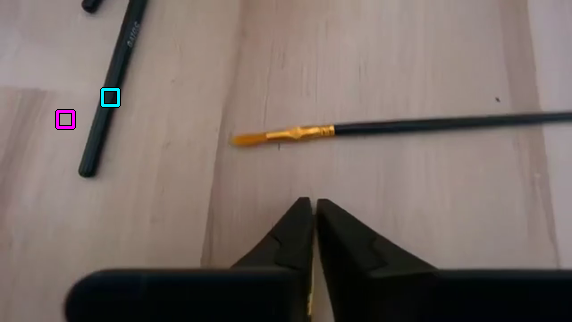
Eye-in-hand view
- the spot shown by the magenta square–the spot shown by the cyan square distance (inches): 0.8
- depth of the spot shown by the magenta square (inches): 4.3
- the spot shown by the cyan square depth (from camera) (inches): 4.3
